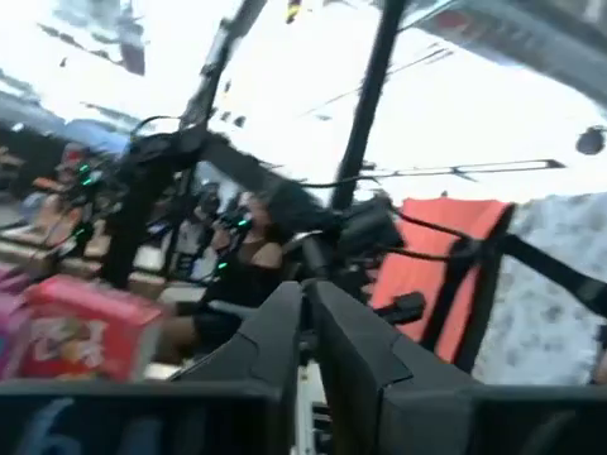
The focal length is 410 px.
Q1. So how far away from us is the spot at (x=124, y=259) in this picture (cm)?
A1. The spot at (x=124, y=259) sits about 61.1cm away.

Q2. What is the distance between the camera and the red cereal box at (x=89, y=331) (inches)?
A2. The depth is 8.8in.

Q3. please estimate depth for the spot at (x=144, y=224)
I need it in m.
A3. The spot at (x=144, y=224) sits about 0.619m away.

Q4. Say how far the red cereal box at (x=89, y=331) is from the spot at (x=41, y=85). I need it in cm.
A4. 479.2cm

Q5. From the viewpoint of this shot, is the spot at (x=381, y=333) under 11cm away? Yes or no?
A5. yes

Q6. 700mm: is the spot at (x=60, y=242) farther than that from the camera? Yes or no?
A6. yes

